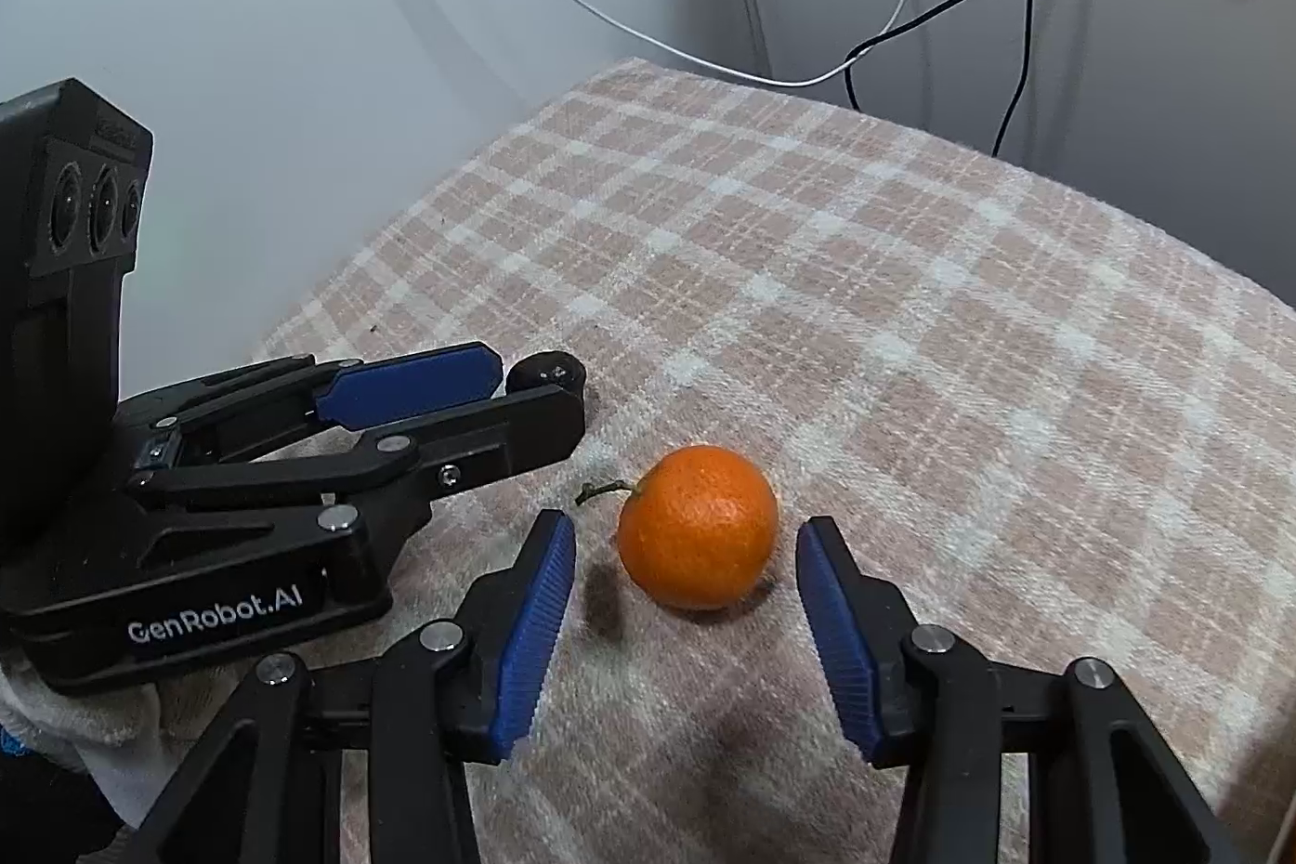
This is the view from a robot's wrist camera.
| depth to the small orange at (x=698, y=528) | 11.3 centimeters |
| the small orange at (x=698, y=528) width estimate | 3.2 centimeters |
